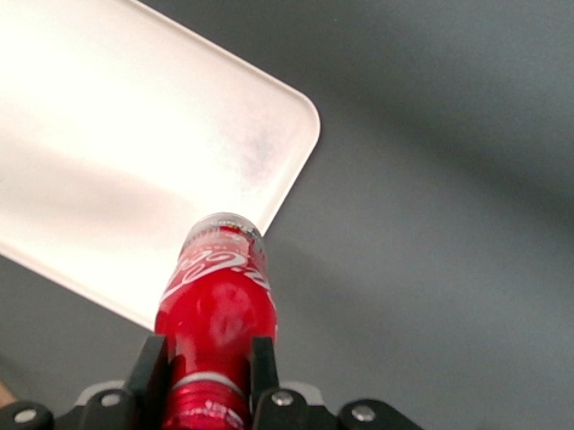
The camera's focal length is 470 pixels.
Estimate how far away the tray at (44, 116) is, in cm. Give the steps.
Real size ≈ 27.0 cm
Edges: (1, 253), (141, 4)
Size in the image = √((141 - 1)² + (253 - 4)²) = 286 px
Distance from the camera = focal length × real size / size in the image = 470 × 27.0 / 286 = 44.4 cm
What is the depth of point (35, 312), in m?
0.47
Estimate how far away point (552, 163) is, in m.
0.45
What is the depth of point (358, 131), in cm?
43.8
